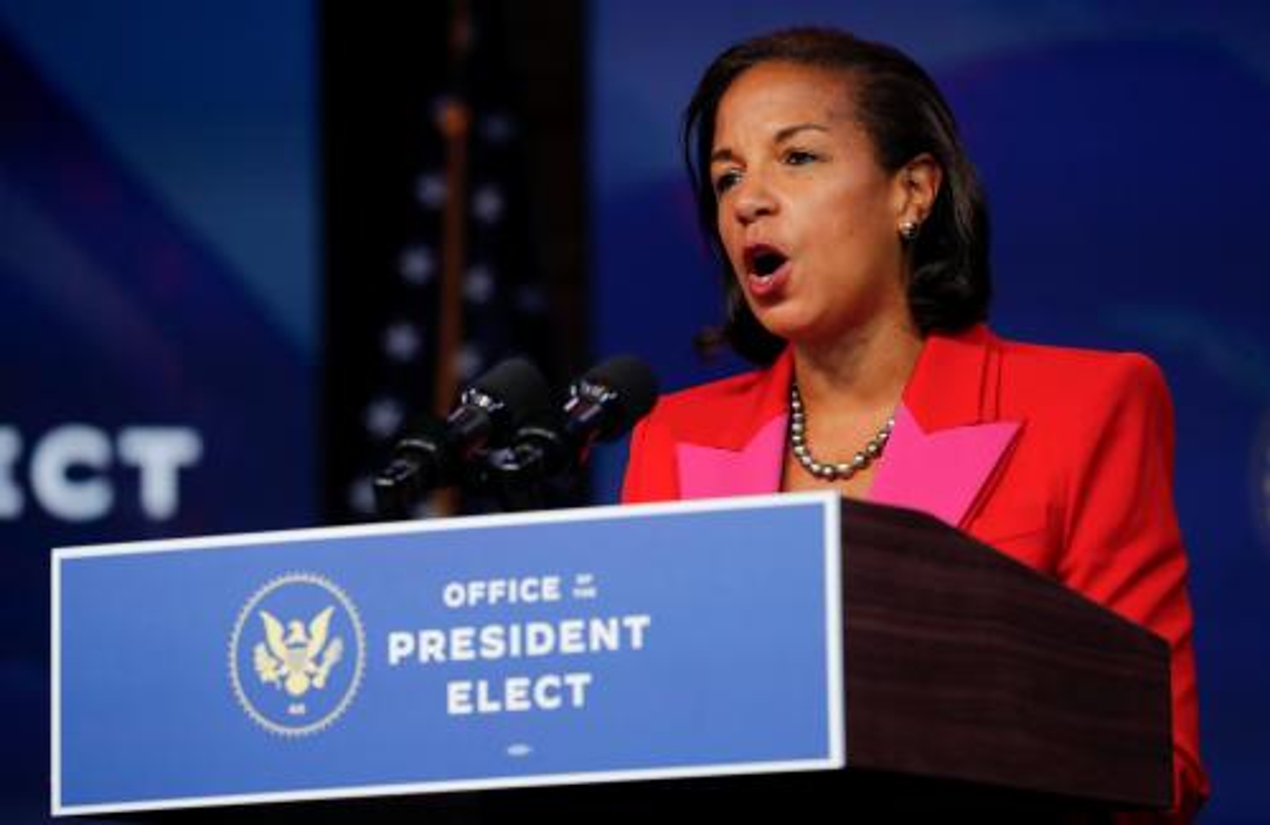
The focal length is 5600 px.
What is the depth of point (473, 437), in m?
4.594
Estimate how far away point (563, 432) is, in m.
4.734
